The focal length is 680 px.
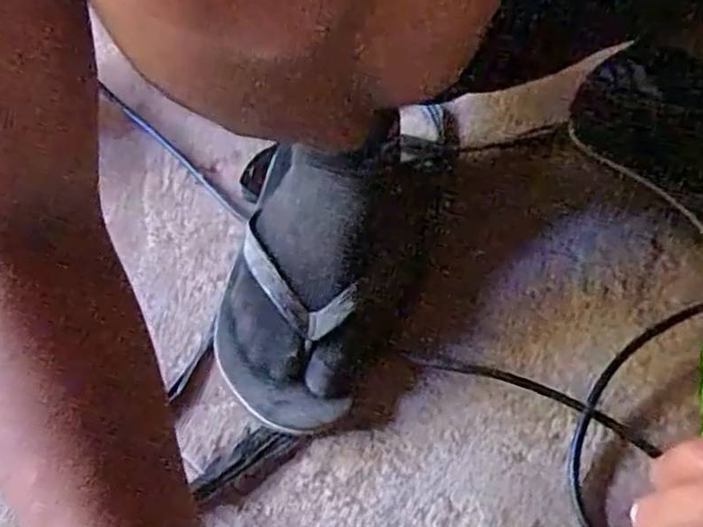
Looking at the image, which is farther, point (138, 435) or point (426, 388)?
point (426, 388)

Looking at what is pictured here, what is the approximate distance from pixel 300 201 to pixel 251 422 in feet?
0.503

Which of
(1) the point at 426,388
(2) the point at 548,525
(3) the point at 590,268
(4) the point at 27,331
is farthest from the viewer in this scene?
(3) the point at 590,268

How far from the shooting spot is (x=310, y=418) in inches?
16.50

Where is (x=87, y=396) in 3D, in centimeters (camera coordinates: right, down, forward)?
(-10.1, 5.1, 24.4)

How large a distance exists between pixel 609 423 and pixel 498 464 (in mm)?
84

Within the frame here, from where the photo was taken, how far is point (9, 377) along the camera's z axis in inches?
9.08

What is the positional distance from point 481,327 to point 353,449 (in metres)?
0.133

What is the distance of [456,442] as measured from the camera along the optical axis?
1.451 ft

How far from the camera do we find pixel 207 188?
0.531 meters

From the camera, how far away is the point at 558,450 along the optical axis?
447mm

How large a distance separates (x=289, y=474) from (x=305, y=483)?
1.1 cm

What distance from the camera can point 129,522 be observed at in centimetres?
23.3

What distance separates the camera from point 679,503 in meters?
0.259

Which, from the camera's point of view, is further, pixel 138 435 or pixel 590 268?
pixel 590 268

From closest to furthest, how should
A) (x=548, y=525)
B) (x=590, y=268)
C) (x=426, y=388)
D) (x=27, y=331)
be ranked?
(x=27, y=331) < (x=548, y=525) < (x=426, y=388) < (x=590, y=268)

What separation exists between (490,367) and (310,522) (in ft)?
0.548

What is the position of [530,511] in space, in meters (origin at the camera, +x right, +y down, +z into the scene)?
(0.108, 0.154, 0.422)

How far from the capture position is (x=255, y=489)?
0.403 metres

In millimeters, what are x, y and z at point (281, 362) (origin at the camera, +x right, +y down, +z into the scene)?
(-46, 64, 426)

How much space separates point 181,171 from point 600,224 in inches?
13.24

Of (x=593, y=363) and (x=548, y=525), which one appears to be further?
(x=593, y=363)

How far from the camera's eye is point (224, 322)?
448 millimetres
